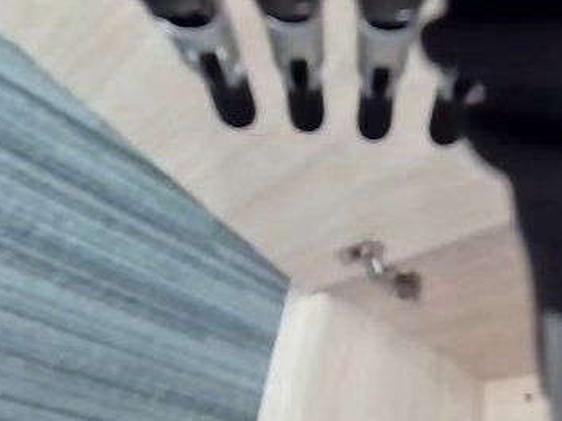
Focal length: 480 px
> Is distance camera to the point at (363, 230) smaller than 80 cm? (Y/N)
Y.
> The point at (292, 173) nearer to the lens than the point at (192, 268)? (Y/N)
Y.
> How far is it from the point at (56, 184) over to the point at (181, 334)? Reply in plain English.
Best guess: 18.0 cm.
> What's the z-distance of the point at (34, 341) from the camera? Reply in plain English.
It's about 42.4 cm away.
